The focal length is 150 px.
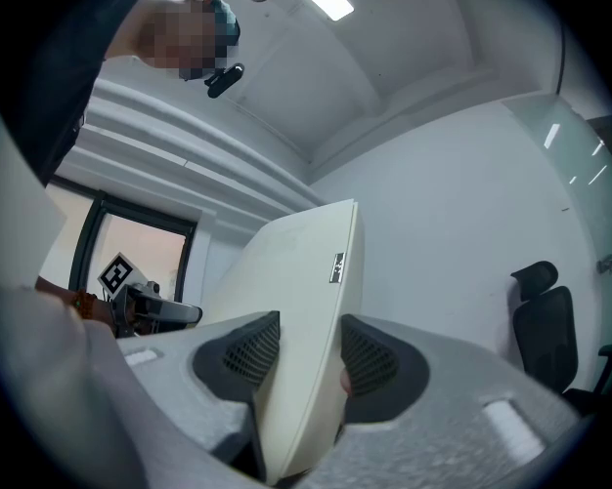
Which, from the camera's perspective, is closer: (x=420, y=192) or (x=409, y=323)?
(x=409, y=323)

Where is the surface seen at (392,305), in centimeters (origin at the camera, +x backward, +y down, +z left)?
(-91.1, 43.4, -60.5)

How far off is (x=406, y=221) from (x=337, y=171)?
1.045m

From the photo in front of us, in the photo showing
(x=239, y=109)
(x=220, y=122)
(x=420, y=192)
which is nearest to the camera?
(x=420, y=192)

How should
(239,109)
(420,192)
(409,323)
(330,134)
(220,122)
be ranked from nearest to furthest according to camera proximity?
(409,323) < (420,192) < (220,122) < (239,109) < (330,134)

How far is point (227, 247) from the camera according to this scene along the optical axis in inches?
47.26

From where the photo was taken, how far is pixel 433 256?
31.57 inches

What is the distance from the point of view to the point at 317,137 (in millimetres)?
2021

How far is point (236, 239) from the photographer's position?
1281 millimetres

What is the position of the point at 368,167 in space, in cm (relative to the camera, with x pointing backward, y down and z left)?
(-135.1, -79.3, -64.0)

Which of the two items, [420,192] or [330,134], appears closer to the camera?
[420,192]

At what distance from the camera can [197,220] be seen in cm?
115.2

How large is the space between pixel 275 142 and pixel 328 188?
107.6cm

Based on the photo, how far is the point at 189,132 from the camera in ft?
2.001

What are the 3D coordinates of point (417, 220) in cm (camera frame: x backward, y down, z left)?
(-92.7, -17.6, -82.1)

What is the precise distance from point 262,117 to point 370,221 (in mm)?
1988

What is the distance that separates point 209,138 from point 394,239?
4.733 feet

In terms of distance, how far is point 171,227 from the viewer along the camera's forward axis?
3.364 feet

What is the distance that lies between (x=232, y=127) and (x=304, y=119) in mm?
1026

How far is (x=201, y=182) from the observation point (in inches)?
42.14

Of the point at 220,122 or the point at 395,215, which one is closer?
the point at 395,215

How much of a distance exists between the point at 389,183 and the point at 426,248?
0.643 m

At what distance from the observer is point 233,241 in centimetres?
125.3
